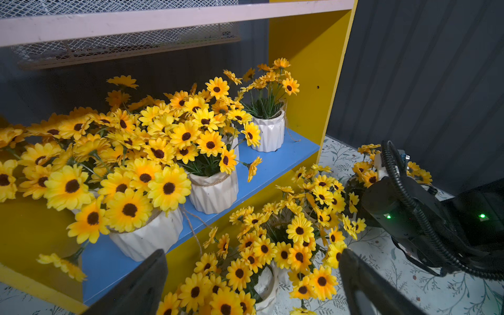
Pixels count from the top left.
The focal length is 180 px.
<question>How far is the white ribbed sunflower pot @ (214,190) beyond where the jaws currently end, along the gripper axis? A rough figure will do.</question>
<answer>~16 cm.</answer>
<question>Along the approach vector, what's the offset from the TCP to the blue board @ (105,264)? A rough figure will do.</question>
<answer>~10 cm.</answer>
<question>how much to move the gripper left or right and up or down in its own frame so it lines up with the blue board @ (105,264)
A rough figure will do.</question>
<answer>21 cm to the left; 15 cm down.</answer>
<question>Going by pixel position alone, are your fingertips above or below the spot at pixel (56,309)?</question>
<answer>Above.</answer>
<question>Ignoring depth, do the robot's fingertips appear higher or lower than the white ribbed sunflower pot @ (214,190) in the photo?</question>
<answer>Lower.</answer>
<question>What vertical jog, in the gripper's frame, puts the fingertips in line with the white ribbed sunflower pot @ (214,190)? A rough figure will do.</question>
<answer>8 cm down.</answer>
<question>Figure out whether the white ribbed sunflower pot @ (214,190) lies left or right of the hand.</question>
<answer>Left.</answer>
